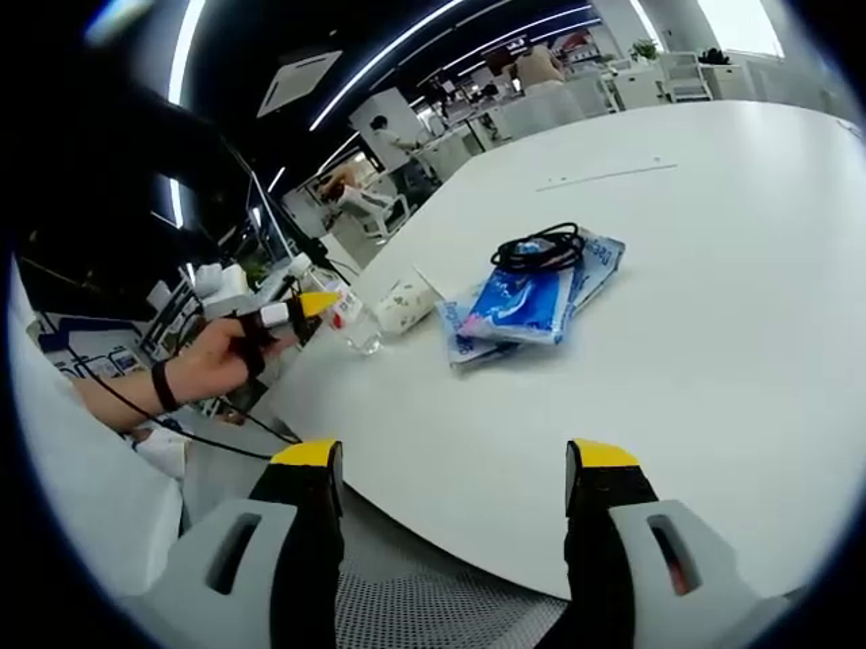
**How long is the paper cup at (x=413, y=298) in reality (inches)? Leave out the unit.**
3.4

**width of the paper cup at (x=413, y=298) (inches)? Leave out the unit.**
2.1

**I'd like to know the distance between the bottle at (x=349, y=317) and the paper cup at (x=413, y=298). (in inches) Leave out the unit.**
3.5

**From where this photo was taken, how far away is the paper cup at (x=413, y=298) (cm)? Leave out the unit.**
36.2

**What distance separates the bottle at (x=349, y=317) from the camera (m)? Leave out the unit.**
0.363

